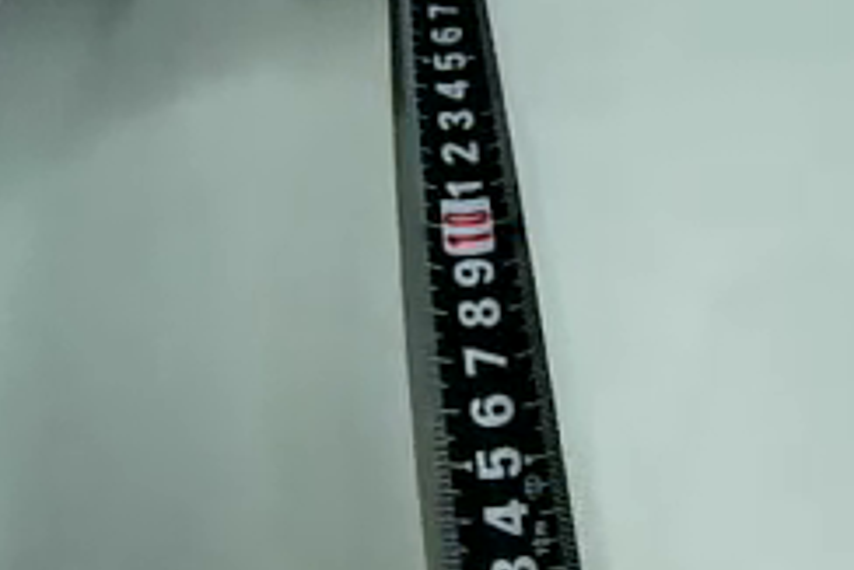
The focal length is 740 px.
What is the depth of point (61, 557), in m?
0.133
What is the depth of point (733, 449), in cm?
14.3
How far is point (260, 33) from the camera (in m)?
0.188
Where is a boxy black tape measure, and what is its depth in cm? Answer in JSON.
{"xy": [498, 501], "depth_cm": 11.9}
